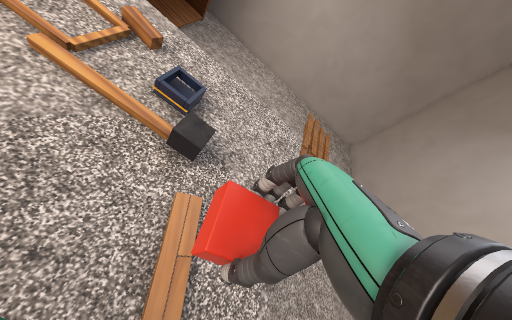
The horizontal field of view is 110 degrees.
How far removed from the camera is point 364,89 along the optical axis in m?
2.69

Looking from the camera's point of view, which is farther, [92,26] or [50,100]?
[92,26]

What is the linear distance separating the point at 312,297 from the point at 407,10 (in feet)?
10.15

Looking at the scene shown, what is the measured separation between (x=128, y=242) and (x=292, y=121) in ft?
8.05

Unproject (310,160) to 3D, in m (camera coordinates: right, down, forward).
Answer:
(0.038, 0.000, 0.128)

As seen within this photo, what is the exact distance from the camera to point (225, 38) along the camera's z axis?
253.8 cm

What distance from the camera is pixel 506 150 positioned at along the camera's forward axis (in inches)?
64.44

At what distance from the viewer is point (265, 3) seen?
2.35 m

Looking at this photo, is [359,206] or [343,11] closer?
[359,206]

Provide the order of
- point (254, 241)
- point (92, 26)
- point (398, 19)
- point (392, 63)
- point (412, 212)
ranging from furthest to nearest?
point (392, 63) → point (398, 19) → point (412, 212) → point (92, 26) → point (254, 241)

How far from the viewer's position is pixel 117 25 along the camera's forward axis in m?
0.62

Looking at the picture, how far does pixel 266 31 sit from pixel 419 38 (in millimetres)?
1861

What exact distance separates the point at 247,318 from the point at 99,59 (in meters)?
0.84

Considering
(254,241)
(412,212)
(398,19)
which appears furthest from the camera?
(398,19)

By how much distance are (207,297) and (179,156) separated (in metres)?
0.38

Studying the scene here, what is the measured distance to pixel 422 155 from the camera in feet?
7.29

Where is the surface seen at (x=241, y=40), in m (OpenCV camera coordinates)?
(-0.218, -1.795, 2.733)

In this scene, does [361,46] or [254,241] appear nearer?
[254,241]

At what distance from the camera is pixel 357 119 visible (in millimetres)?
3027

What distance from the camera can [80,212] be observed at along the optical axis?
379 mm

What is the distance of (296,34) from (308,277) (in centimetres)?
287.4

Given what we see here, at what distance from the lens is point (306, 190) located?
109 mm

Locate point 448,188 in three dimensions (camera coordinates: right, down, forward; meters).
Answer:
(1.914, 0.283, 1.809)
